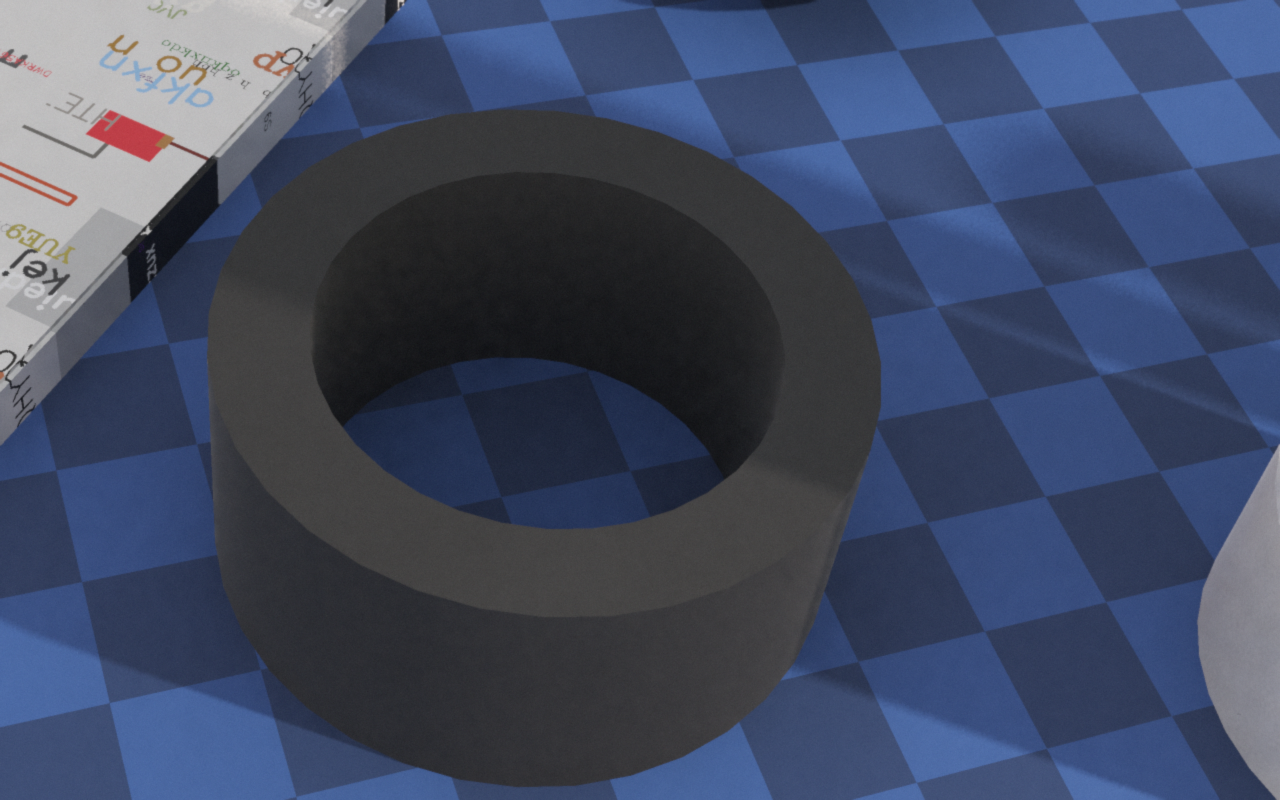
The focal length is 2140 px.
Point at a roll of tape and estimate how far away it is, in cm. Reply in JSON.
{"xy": [574, 284], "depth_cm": 38.6}
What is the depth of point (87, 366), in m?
0.387
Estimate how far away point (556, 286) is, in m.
0.387
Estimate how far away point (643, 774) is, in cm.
34.7
